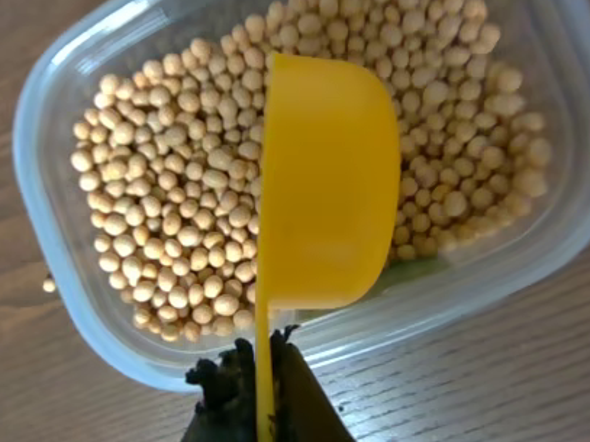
Can you tell how far point (202, 55) is from the camera?
=> 154 millimetres.
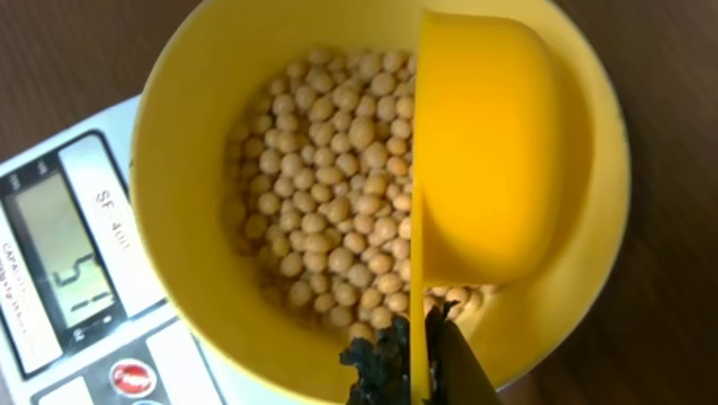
Can you tell how far point (714, 162) is from the camera?
=> 207 millimetres.
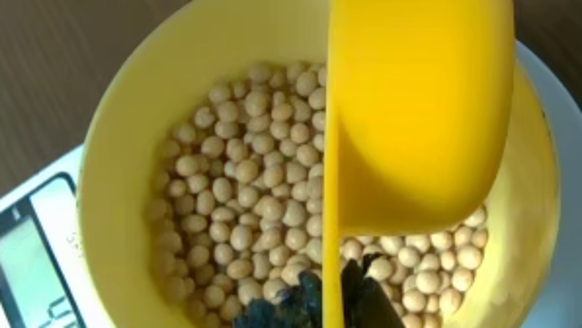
Can you tell how far point (375, 34) is from the camera?
=> 92 millimetres.
